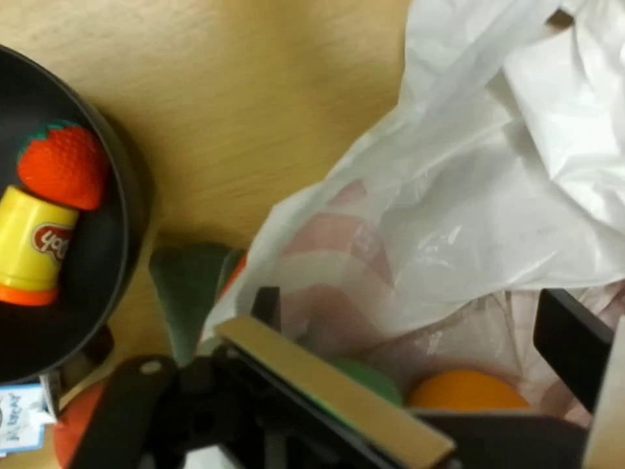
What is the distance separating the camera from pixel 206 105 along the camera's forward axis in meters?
0.28

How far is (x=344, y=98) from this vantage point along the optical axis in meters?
0.27

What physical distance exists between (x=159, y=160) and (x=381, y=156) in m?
0.14

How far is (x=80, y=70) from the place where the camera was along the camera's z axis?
283 mm

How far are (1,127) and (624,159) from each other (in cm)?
34.0

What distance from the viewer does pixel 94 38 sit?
0.28 meters

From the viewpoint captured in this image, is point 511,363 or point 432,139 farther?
point 511,363

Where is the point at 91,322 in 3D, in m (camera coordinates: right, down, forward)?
(-0.124, 0.050, 0.270)

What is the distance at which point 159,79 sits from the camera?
0.917ft

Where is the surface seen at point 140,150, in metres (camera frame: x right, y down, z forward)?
(-0.103, -0.050, 0.287)

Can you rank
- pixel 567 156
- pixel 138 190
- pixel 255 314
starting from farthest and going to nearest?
1. pixel 138 190
2. pixel 567 156
3. pixel 255 314

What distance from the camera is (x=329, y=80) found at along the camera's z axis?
27.1 centimetres

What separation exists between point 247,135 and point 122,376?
201mm

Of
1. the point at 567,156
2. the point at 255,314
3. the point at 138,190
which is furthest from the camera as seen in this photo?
the point at 138,190

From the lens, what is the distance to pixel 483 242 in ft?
0.85

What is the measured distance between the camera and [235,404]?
11.1cm

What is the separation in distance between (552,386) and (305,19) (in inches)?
9.86

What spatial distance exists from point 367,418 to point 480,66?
188 millimetres

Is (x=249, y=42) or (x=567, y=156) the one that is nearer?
(x=567, y=156)

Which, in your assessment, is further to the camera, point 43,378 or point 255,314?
point 43,378

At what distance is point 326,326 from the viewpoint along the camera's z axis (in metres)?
0.26

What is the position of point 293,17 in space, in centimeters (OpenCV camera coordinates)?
(-1.1, -12.0, 26.7)

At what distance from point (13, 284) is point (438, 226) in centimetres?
22.8
